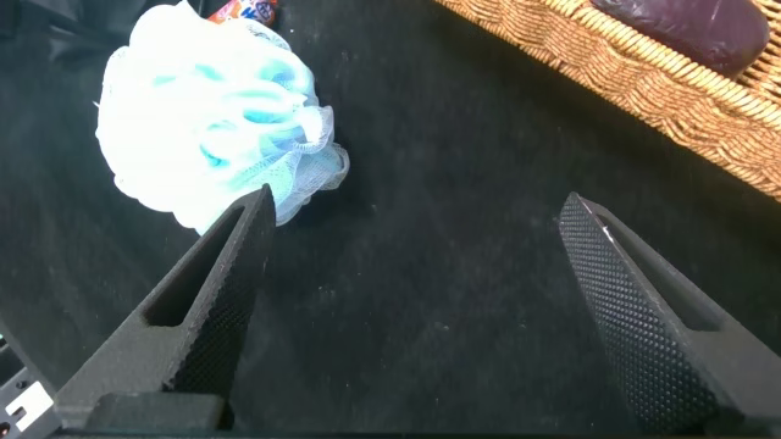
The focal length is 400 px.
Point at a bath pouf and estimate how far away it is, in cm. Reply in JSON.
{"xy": [206, 117], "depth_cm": 20.5}
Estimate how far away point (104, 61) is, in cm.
36.2
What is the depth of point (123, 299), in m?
0.334
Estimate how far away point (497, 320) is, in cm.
25.4
